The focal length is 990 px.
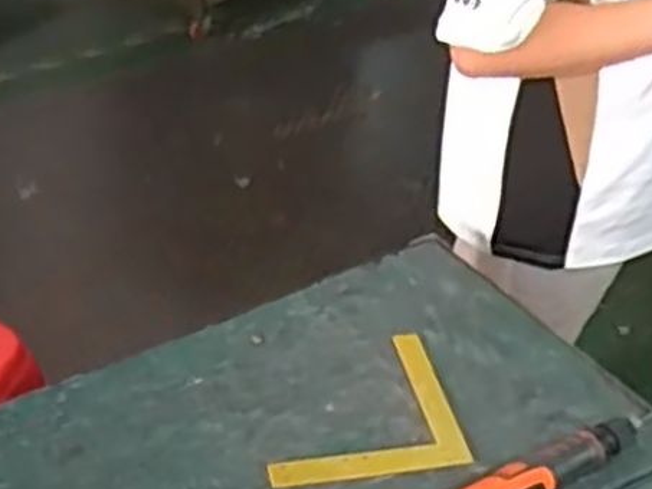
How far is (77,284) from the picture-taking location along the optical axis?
2289 mm

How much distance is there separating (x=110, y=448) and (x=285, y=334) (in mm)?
243

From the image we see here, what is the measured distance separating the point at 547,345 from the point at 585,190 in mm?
213

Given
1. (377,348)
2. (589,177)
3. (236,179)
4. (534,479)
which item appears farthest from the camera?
(236,179)

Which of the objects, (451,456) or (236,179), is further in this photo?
(236,179)

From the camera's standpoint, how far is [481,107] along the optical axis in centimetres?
130.1

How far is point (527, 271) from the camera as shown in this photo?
1.287m

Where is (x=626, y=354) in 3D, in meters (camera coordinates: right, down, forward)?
(0.591, 0.222, 2.030)

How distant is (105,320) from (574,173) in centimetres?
133.7

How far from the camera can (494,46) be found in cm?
106.5

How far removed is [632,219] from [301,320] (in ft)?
1.421

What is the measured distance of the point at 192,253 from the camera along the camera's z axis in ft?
7.920

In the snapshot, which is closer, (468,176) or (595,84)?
(595,84)

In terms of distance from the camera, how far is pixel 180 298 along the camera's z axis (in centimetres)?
232.9

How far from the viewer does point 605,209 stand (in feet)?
3.997

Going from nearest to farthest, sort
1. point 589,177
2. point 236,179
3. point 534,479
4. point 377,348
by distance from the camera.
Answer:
point 534,479
point 377,348
point 589,177
point 236,179

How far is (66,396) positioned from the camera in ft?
3.175

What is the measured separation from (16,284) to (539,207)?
141.4 centimetres

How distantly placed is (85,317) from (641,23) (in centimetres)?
152.0

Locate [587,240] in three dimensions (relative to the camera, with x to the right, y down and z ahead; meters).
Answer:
(0.311, -0.002, 1.233)

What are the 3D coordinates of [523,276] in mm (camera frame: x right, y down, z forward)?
(247, 43, 1292)

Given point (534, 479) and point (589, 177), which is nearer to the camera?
point (534, 479)

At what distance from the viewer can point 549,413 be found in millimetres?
995
